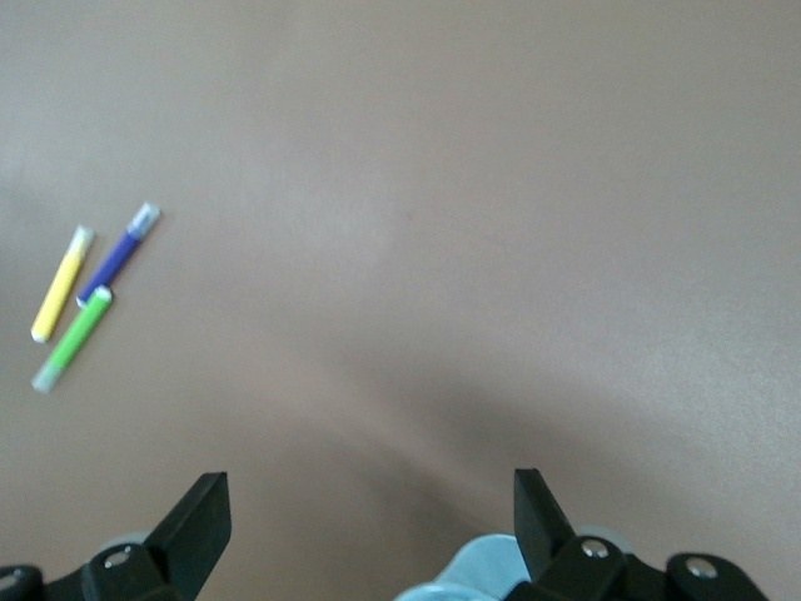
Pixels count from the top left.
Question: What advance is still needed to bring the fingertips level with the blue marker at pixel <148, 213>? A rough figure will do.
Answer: Roughly 34 centimeters

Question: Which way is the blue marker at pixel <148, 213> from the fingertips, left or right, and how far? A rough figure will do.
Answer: Left by 24 centimeters

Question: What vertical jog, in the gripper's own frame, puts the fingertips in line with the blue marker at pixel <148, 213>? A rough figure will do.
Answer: Up by 11 centimeters

